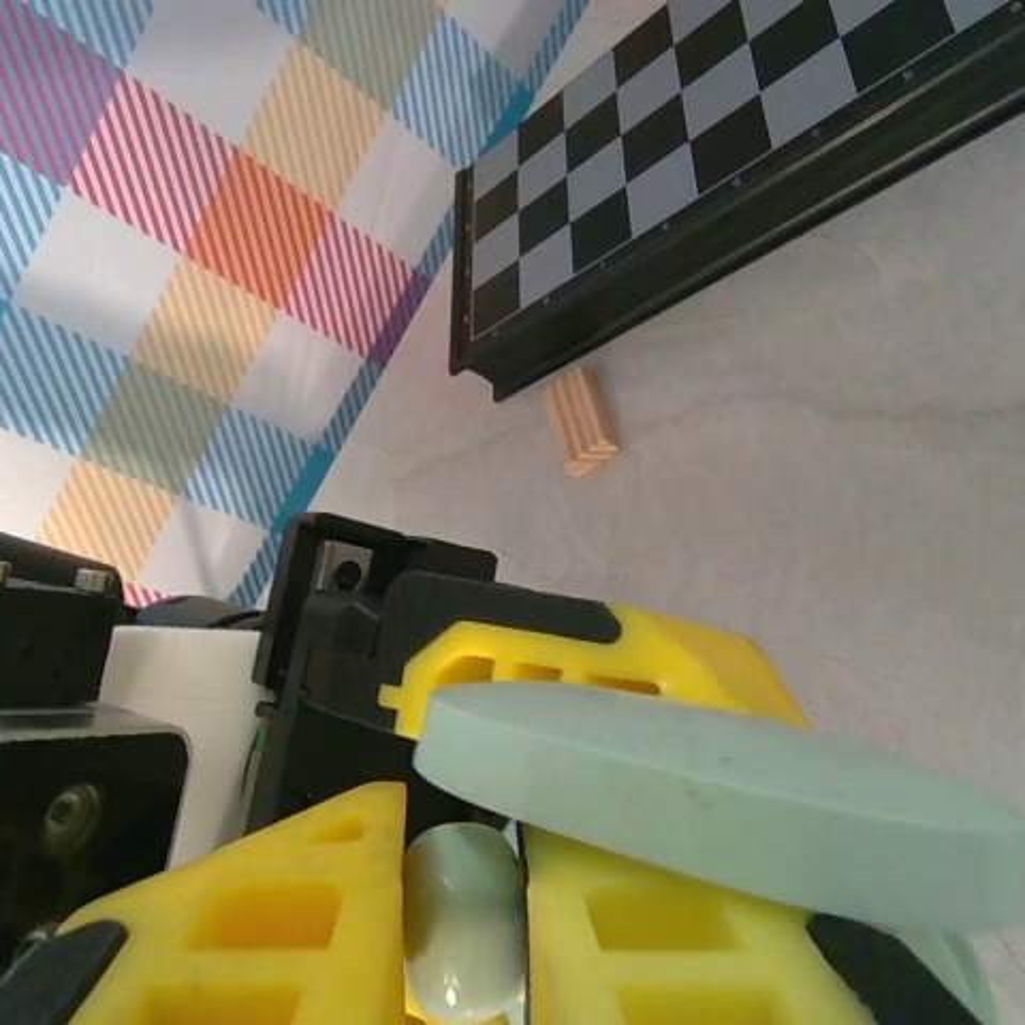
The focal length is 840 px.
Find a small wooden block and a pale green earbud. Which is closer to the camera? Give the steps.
Small wooden block: at (584, 421), depth ≈ 45.8 cm
Pale green earbud: at (466, 951), depth ≈ 8.9 cm
Comparison: 8.9 < 45.8
Answer: pale green earbud
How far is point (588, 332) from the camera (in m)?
0.486
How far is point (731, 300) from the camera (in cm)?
43.0
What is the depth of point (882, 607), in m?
0.322
